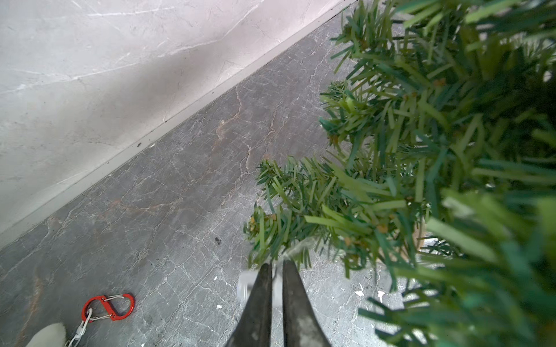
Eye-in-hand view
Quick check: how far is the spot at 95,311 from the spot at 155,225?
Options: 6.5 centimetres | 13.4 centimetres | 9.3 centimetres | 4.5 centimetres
9.3 centimetres
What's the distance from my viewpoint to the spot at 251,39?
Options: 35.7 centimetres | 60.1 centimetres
35.7 centimetres
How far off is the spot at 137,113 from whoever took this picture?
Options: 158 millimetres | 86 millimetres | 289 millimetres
289 millimetres
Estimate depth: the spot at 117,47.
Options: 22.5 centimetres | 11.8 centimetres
22.5 centimetres
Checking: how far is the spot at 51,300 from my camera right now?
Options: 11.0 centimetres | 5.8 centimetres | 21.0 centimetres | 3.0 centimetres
21.0 centimetres
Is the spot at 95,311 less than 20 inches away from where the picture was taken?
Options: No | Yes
Yes
